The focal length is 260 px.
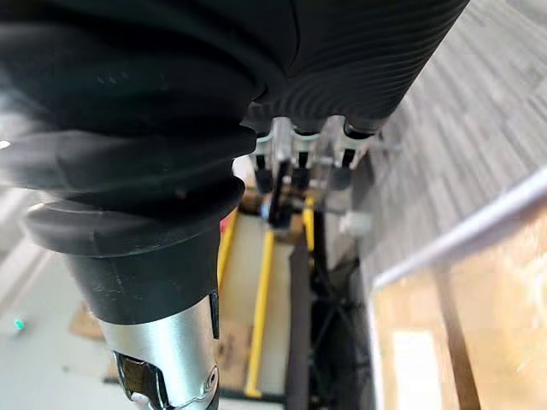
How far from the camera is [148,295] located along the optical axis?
0.236 ft

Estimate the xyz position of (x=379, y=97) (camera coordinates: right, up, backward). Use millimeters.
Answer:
(39, 41, -89)

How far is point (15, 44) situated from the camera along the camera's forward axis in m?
0.04

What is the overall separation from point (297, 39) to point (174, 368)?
10.3 cm

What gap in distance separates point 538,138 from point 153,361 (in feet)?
3.10

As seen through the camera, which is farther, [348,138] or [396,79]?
[348,138]

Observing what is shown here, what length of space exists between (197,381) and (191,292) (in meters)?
0.04

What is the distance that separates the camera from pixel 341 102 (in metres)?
0.09

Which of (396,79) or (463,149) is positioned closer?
(396,79)

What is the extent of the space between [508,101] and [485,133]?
0.328 feet

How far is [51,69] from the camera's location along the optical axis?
0.04m

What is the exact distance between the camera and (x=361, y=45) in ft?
0.21

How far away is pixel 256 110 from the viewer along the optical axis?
103 millimetres

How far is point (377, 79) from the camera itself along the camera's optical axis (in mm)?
79

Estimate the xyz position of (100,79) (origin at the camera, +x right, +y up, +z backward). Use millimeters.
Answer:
(-28, 23, -42)

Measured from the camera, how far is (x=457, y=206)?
86.9 centimetres

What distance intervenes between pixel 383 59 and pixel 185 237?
0.07 metres

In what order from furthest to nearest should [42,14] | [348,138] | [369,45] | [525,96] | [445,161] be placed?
1. [445,161]
2. [525,96]
3. [348,138]
4. [369,45]
5. [42,14]

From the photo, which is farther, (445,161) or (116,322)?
(445,161)

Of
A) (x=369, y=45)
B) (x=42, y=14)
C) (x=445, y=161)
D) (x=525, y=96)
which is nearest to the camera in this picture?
(x=42, y=14)

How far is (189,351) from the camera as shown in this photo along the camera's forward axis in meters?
0.09

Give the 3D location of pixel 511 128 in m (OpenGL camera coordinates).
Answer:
(0.685, 0.250, -0.715)

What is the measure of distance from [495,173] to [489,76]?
0.33 metres
